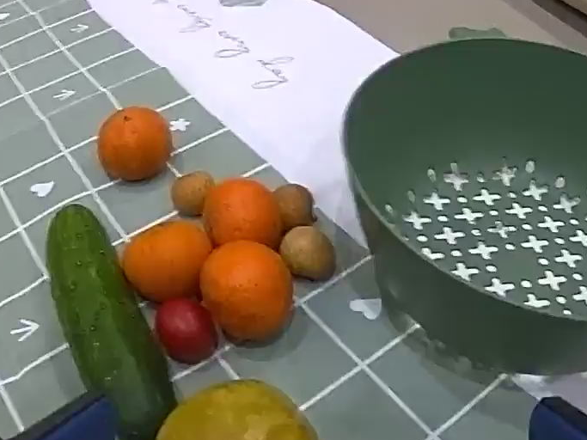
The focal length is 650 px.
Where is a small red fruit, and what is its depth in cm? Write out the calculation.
Location: (186, 327)
Edge pixels: (170, 299), (204, 360)
Apparent size = √((204 - 170)² + (360 - 299)²) = 70 px
Physical size ≈ 3.2 cm
Distance = focal length × physical size / apparent size = 650 × 3.2 / 70 = 29.7 cm
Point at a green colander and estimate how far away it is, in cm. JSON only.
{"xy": [540, 218], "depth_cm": 36.3}
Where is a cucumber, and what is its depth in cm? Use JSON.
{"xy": [105, 316], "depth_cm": 27.0}
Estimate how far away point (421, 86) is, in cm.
34.1
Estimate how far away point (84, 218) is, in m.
0.316
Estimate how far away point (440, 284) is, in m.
0.238
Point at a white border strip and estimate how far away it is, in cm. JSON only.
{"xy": [196, 11], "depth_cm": 53.1}
